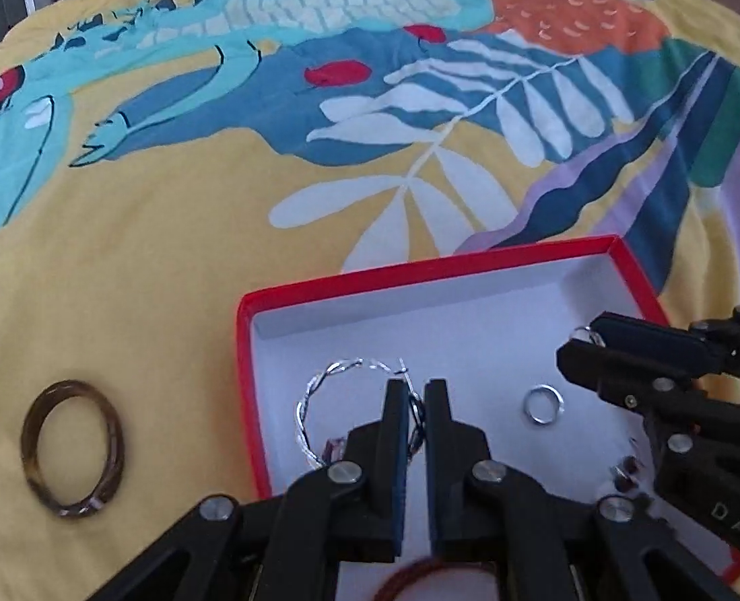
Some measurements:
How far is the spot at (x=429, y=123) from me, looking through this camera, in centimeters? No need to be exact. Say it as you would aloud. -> Thirty centimetres
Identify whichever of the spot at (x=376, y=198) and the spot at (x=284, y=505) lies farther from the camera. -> The spot at (x=376, y=198)
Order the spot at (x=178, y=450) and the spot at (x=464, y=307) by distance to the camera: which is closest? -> The spot at (x=178, y=450)
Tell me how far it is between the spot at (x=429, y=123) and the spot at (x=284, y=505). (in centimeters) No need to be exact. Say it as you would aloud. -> Twenty-nine centimetres
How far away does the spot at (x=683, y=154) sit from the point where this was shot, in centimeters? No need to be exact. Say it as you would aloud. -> Twenty-nine centimetres
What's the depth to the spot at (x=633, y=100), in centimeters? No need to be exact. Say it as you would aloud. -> Thirty-three centimetres
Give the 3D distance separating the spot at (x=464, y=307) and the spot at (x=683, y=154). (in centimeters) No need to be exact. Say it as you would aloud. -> Twenty-nine centimetres
